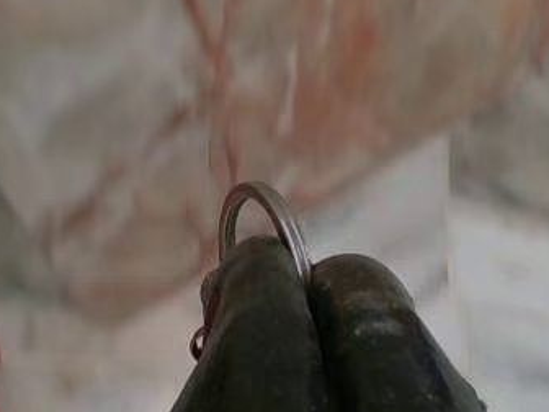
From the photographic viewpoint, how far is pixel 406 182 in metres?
0.903

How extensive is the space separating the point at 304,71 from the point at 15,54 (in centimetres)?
20.1

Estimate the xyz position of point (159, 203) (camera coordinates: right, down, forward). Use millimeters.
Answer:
(-83, -1, 462)

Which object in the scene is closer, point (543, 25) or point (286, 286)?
point (286, 286)

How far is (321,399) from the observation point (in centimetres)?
6.2

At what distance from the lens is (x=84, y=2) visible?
328mm

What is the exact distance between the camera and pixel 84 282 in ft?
1.553

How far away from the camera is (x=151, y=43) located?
36.8 centimetres

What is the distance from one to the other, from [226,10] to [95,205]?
149 millimetres

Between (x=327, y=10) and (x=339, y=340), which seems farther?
(x=327, y=10)

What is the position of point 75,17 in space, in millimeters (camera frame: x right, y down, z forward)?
(-100, -94, 330)

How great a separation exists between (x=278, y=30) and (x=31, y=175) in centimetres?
17.5

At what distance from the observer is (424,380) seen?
6.2 centimetres

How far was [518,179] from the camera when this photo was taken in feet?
2.939

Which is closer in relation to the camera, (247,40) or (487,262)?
(247,40)

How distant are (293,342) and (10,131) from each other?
12.77 inches

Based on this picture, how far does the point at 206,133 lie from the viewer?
443 mm

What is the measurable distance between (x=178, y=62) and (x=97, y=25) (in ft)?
0.196

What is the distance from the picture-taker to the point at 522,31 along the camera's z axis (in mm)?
601

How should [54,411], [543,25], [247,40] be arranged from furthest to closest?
[54,411] → [543,25] → [247,40]

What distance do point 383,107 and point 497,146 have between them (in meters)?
0.438

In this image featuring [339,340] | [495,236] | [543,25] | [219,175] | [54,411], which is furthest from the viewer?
[495,236]

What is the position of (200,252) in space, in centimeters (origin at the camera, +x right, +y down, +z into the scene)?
(-6.2, 3.9, 53.5)
